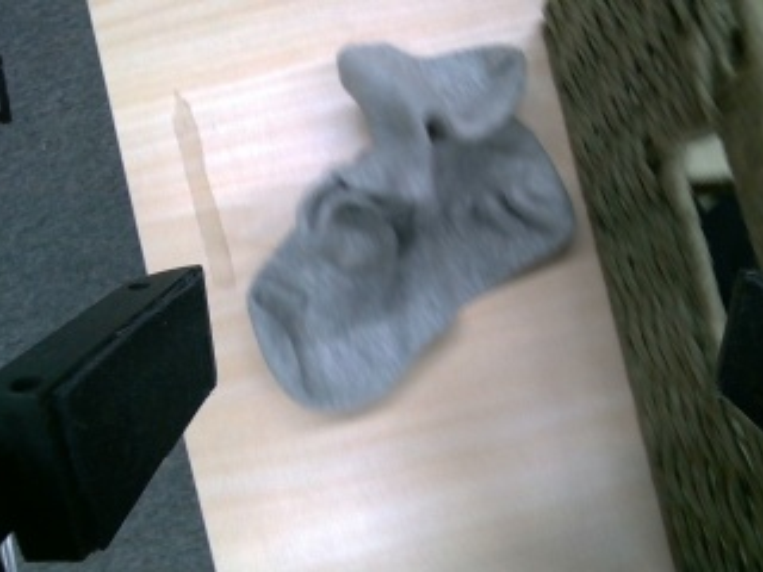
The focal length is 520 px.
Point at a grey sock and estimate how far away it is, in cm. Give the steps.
Pixel: (411, 251)
Edge pixels: (353, 411), (494, 46)
Apparent size = √((494 − 353)² + (411 − 46)²) = 391 px
Real size ≈ 16.4 cm
Depth = focal length × real size / apparent size = 520 × 16.4 / 391 = 21.8 cm
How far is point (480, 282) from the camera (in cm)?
21.9
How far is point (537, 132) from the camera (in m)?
0.22
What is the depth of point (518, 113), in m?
0.22
